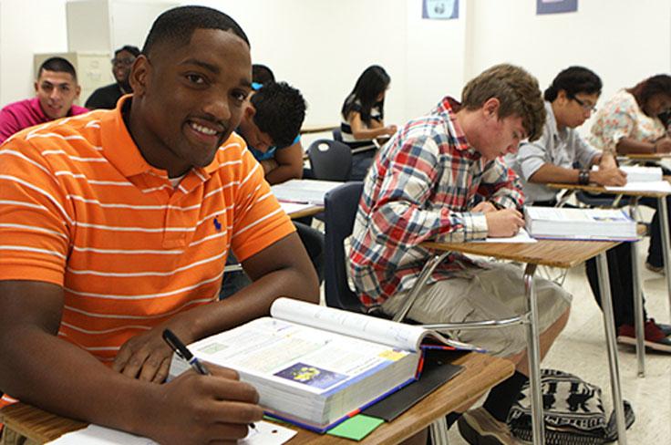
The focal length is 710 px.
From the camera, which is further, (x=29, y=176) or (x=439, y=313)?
(x=439, y=313)

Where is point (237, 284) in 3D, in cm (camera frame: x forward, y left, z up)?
(276, 38, -24)

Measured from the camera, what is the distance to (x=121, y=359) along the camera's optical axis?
105cm

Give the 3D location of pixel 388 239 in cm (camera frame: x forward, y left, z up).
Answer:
(220, -16, -5)

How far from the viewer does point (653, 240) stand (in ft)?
15.8

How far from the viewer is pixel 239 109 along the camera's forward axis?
51.0 inches

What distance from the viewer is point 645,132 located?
5305 mm

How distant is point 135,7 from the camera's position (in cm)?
611

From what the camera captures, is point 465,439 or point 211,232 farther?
point 465,439

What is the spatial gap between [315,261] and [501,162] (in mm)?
870

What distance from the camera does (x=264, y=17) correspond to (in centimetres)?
776

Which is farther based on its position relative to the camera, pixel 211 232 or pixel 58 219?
pixel 211 232

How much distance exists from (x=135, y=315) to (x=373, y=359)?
0.46 metres

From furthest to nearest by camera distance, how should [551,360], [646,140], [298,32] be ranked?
1. [298,32]
2. [646,140]
3. [551,360]

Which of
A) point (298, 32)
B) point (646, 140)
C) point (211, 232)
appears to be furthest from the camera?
point (298, 32)

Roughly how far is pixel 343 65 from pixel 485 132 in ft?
20.6

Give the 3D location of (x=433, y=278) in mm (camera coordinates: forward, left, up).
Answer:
(2287, -315, -180)

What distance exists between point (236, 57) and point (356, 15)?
7342 millimetres

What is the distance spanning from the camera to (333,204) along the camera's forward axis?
2336mm

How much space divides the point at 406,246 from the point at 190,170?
1.01 meters

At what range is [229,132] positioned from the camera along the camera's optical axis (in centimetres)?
130

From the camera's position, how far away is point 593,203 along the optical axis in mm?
4695

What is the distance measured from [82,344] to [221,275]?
28 centimetres
